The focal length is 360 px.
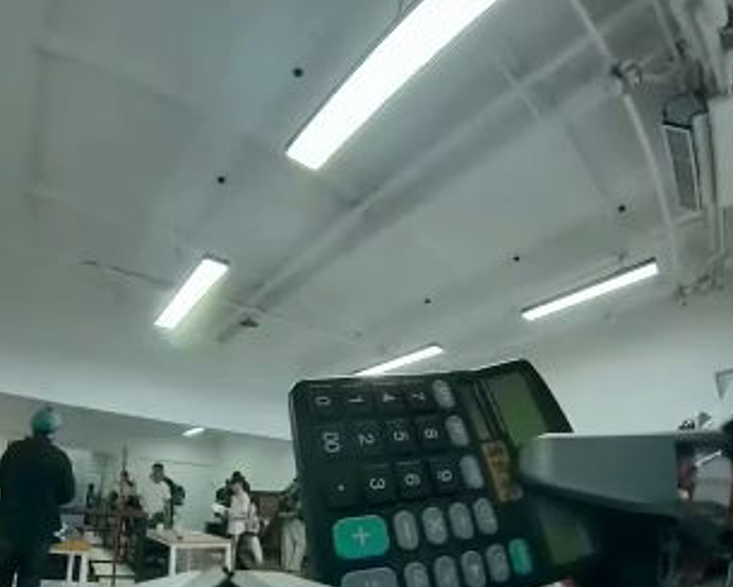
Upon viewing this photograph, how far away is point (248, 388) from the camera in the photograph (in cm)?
470.9

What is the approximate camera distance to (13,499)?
130.9 centimetres

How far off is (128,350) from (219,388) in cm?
131.9

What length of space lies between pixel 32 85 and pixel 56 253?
1.91 meters

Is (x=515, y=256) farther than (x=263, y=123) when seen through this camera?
Yes

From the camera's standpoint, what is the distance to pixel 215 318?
14.243 feet

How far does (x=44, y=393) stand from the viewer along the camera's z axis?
8.821ft

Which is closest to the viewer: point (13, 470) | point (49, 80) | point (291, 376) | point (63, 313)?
point (13, 470)

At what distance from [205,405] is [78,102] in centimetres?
357.6

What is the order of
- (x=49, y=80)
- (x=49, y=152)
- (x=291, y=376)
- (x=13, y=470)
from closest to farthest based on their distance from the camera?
(x=13, y=470) < (x=49, y=80) < (x=49, y=152) < (x=291, y=376)

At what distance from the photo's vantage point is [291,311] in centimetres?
437.0

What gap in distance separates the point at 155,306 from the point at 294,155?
317.8cm

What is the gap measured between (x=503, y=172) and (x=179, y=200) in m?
2.60

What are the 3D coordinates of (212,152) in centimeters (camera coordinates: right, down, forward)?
(-105.9, -109.9, 257.2)

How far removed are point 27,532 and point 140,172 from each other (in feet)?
9.41

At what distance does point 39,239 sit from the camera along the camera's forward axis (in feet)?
8.91

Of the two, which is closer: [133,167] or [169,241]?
[133,167]

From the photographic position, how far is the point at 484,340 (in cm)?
515.5

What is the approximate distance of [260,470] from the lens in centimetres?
634.1

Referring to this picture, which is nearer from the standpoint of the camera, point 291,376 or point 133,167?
point 133,167

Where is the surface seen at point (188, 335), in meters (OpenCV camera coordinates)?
(-2.277, 0.477, 4.336)

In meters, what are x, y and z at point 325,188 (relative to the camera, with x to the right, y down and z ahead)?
(-0.300, -0.847, 3.029)

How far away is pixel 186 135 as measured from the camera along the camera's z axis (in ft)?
7.90
